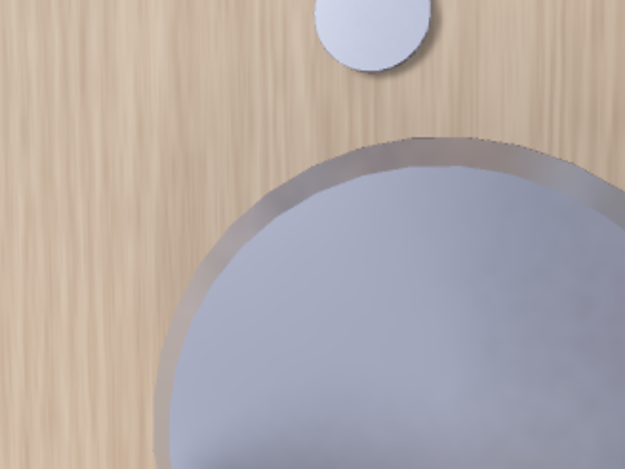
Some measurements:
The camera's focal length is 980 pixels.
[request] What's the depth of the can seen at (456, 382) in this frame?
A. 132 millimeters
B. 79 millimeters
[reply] A
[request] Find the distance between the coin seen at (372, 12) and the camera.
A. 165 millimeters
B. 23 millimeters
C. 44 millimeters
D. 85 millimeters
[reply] A
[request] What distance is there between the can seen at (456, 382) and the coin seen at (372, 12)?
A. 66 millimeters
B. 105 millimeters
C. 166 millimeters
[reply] A
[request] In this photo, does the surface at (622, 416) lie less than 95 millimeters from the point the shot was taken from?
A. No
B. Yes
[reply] A
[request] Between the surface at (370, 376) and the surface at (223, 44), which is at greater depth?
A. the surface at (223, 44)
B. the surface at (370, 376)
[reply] A
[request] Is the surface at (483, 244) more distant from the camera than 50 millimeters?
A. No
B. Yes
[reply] B
